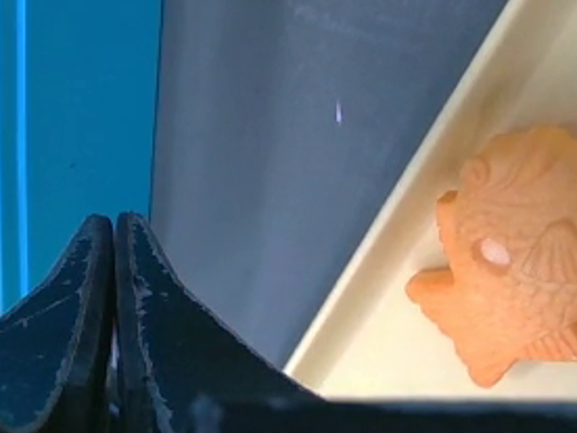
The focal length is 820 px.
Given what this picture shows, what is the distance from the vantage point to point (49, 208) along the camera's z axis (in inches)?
7.94

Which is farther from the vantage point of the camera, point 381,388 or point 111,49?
point 381,388

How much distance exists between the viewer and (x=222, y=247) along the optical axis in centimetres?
23.8

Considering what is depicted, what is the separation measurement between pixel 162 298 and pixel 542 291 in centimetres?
9.7

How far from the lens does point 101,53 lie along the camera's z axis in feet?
0.65

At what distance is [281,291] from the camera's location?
0.765 feet

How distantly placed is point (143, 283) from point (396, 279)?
11.2cm

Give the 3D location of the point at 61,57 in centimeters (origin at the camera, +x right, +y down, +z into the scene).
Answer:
(-5.3, -3.7, 18.5)

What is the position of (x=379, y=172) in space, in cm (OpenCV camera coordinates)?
(2.1, -1.1, 20.4)

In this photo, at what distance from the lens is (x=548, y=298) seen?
0.572 ft

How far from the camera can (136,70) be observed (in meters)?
0.21

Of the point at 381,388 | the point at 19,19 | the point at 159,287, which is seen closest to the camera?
the point at 159,287

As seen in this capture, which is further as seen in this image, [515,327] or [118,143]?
[118,143]

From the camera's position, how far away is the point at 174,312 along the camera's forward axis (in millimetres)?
98

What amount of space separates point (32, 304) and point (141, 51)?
0.13 meters

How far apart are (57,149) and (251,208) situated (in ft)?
0.19

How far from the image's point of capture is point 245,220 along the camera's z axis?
9.04 inches

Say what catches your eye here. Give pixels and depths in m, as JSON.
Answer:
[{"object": "orange cookie", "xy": [523, 249], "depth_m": 0.172}]
